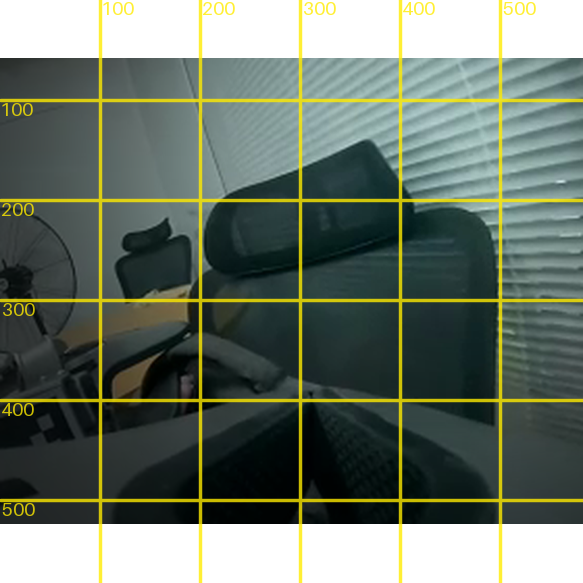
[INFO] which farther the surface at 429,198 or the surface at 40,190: the surface at 40,190
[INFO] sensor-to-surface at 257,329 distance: 55 centimeters
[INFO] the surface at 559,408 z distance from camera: 43 centimeters
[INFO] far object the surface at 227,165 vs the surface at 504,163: the surface at 227,165
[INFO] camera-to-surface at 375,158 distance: 40 centimeters
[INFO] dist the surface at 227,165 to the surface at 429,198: 78 centimeters
